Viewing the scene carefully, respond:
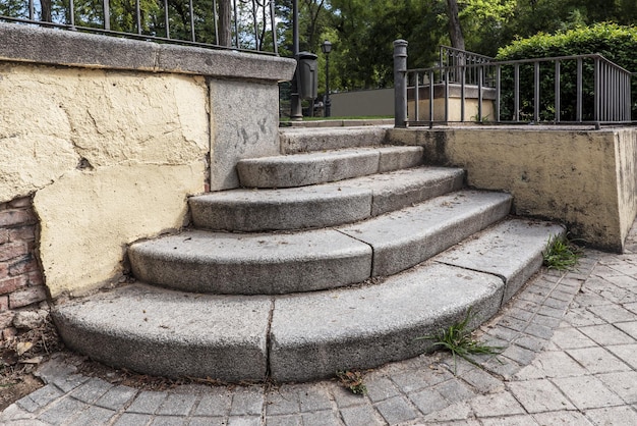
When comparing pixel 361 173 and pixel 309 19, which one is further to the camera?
pixel 309 19

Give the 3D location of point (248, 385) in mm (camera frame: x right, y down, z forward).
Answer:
(-319, 790, 2154)

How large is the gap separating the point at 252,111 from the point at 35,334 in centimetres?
211

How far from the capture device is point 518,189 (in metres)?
4.46

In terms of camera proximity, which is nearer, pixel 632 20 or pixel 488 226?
pixel 488 226

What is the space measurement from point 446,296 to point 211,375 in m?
1.31

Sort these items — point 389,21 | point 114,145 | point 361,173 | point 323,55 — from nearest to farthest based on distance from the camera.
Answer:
point 114,145, point 361,173, point 389,21, point 323,55

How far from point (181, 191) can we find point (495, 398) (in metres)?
2.31

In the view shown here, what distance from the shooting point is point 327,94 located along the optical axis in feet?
68.1

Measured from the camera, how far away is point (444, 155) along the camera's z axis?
488cm

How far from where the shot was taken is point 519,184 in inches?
175

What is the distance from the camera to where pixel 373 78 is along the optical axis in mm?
27453

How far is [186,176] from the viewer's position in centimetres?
329

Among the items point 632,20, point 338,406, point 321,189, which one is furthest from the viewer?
point 632,20

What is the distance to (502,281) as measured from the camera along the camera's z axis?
9.41 ft

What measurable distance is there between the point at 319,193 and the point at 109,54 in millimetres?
1566

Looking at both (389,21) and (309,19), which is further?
(309,19)

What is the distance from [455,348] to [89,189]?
7.30ft

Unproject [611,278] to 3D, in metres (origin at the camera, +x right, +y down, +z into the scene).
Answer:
(2.16, 0.49, 3.48)

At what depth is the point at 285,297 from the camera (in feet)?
8.58

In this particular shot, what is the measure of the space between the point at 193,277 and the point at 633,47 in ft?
26.7

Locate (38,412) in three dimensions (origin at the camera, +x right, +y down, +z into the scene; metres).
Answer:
(-1.21, 0.86, 2.04)

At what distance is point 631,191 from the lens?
4.66m
